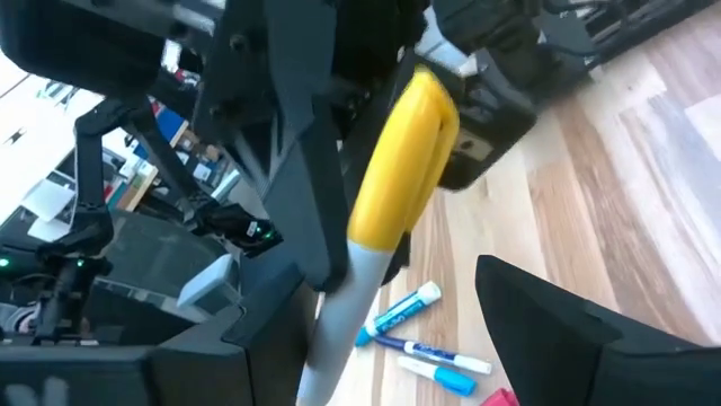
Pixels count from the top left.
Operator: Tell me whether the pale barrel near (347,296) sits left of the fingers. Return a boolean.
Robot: True
